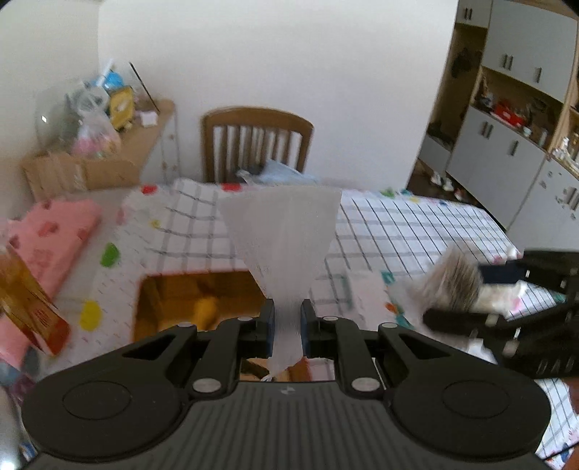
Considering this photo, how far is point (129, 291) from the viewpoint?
0.349 m

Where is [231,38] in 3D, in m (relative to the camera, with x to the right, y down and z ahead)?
(-0.221, -0.802, 0.840)

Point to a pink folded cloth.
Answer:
[51, 239]

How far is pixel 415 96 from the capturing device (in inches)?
44.73

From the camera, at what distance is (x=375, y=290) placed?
38.8cm

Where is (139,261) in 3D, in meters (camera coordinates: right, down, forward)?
(-0.239, 0.033, 0.392)

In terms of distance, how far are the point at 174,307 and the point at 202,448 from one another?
0.332 metres

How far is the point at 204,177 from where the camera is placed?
46.77 inches

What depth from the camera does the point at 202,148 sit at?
1108 mm

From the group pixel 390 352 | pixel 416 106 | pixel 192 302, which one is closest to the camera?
pixel 390 352

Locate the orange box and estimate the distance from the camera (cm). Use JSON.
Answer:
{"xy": [174, 307], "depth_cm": 33.7}

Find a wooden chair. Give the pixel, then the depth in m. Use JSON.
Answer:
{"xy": [257, 141], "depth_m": 1.117}

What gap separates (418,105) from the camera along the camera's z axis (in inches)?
46.28

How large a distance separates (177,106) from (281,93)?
1.478 ft

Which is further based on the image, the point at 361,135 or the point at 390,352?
the point at 361,135

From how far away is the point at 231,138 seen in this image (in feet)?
3.652

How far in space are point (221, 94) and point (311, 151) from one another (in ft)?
1.675

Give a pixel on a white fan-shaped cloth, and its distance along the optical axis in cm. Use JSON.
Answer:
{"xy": [280, 231], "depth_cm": 15.3}

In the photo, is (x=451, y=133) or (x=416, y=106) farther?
(x=451, y=133)

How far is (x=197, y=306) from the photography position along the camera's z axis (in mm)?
317

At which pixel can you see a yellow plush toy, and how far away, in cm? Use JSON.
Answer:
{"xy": [206, 311], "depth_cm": 31.6}

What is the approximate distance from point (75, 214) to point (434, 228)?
0.779 metres
